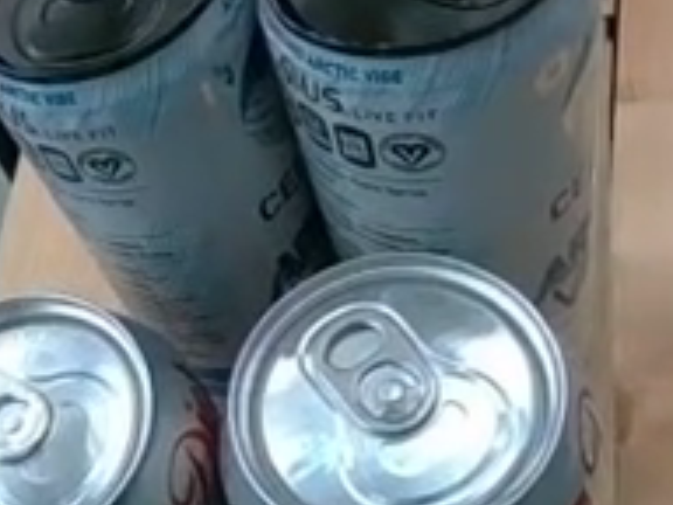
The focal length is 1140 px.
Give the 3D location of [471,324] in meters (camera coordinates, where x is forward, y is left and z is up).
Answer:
(0.191, -0.021, -0.012)

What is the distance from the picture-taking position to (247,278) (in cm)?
24.4

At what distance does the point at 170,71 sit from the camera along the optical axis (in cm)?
19.7

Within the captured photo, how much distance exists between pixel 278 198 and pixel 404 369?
0.062m

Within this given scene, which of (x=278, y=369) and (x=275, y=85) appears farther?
(x=275, y=85)

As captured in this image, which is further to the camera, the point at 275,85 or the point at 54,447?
the point at 275,85

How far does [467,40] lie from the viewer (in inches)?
7.10

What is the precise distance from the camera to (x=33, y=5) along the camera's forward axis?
205mm

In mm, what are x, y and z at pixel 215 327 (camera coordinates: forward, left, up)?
(253, 28, -17)

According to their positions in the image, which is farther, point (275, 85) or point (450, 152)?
point (275, 85)

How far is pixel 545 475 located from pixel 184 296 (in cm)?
9.6

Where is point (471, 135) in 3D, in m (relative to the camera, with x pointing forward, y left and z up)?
(0.193, -0.021, 0.019)

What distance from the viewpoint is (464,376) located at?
18.6cm

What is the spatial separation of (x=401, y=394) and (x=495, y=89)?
5.0cm

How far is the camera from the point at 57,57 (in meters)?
0.197

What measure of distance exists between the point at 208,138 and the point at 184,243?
2.8cm

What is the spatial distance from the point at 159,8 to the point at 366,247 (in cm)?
6.3

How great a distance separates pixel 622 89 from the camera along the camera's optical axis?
547mm

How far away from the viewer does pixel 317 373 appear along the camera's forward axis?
0.623 feet

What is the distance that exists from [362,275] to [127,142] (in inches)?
1.89

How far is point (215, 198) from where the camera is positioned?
0.730 feet
